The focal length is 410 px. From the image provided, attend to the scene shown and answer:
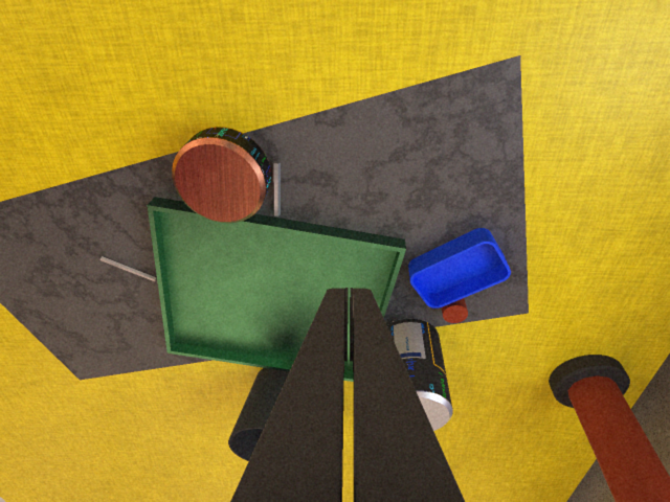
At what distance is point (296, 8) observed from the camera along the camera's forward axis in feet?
1.018

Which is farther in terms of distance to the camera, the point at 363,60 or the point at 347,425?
the point at 347,425

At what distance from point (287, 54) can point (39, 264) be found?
0.389m

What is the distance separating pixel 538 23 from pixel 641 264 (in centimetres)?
27.7

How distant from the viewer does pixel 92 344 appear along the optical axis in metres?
0.565

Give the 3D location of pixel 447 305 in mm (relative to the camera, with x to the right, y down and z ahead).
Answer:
(126, 61, 455)

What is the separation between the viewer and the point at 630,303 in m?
0.459

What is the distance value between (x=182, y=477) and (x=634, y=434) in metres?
0.750

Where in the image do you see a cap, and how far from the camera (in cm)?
(454, 312), 45.6 cm

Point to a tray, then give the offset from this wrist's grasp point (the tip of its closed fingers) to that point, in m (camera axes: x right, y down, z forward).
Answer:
[460, 269], offset (0.131, 0.005, 0.297)

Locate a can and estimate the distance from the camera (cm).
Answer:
(222, 175), 35.8 cm

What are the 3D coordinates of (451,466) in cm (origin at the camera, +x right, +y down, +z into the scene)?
(20.0, 37.0, 69.6)

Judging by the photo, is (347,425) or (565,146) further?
(347,425)

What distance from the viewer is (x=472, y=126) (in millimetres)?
353

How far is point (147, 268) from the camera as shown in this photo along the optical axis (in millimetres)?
475

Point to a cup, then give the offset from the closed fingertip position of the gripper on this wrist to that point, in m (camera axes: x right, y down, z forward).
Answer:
(255, 411), offset (-0.102, 0.183, 0.355)

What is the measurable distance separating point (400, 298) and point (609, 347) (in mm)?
271

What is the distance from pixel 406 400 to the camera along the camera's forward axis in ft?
0.311

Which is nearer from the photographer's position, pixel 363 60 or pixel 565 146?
pixel 363 60

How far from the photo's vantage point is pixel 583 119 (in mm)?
344

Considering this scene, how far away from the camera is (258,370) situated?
576mm
